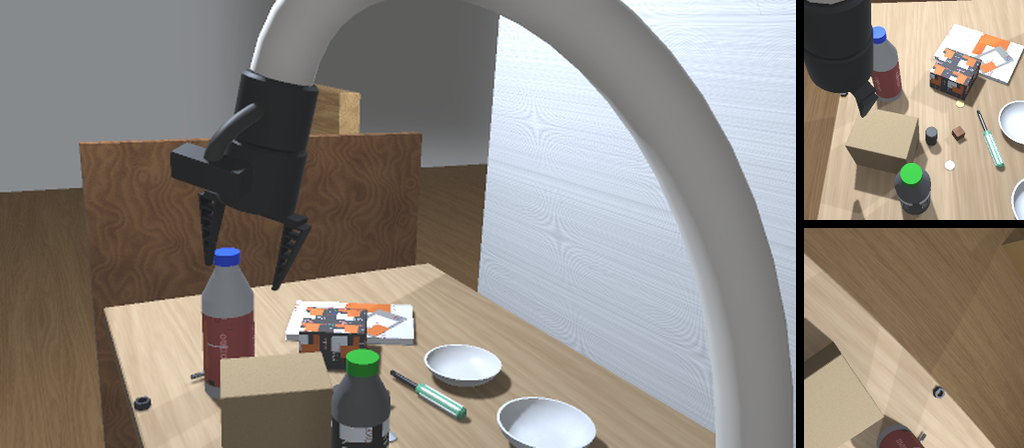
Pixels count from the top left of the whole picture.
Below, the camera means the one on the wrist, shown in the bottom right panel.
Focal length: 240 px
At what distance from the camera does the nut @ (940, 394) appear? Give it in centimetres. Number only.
35.9
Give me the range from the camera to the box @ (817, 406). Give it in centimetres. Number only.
20.2
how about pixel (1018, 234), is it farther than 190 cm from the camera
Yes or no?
no
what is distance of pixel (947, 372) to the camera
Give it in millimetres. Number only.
1201
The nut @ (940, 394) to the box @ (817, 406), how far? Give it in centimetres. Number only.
20.6
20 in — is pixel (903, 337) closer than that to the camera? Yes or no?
no
